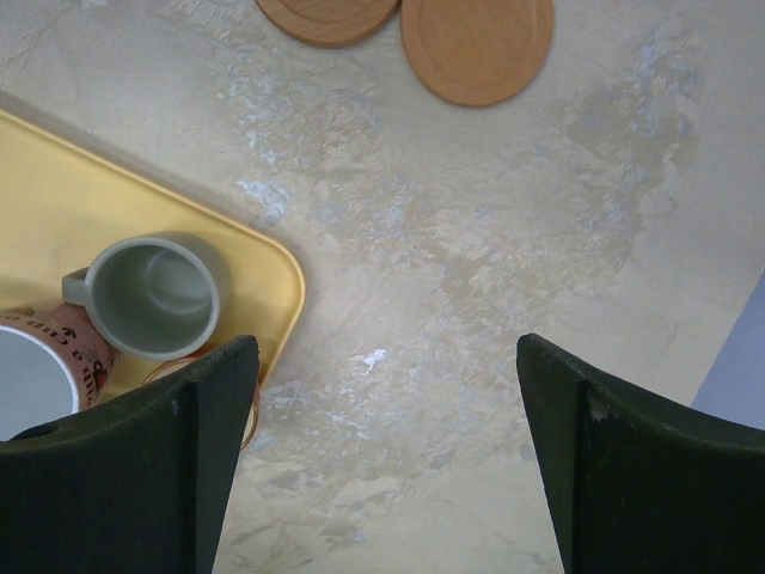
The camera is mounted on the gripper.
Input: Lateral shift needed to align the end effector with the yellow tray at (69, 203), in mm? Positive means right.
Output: -186
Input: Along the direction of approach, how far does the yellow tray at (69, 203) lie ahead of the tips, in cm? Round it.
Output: 13
